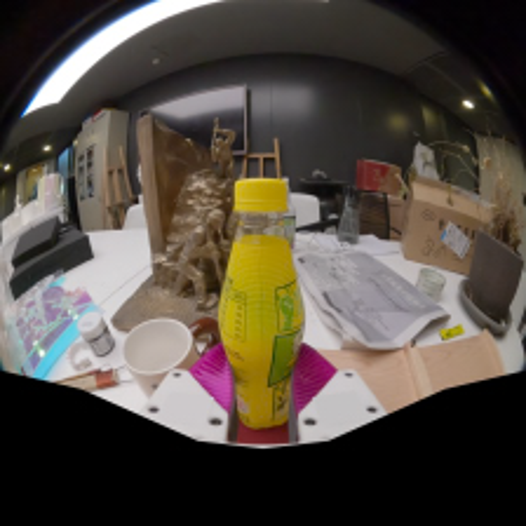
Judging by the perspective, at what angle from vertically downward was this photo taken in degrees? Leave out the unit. 65
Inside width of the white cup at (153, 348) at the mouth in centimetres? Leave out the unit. 7.7
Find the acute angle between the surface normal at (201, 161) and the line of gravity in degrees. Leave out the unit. 82
